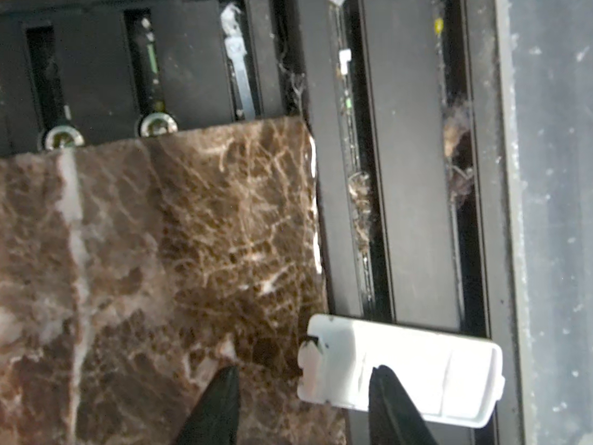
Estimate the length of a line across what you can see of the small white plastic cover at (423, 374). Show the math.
True size ~ 6.4 cm
Opposite edges: (298, 355), (502, 387)
Apparent size = sqrt((502 - 298)**2 + (387 - 355)**2) = 206 px
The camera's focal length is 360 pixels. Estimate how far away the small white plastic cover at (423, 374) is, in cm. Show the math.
Distance from the camera = focal length * true size / apparent size = 360 * 6.4 / 206 = 11.2 cm
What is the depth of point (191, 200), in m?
0.102
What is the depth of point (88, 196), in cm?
10.0
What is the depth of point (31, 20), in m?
0.109
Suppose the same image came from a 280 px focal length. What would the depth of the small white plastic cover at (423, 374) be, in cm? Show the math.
Distance from the camera = focal length * true size / apparent size = 280 * 6.4 / 206 = 8.7 cm
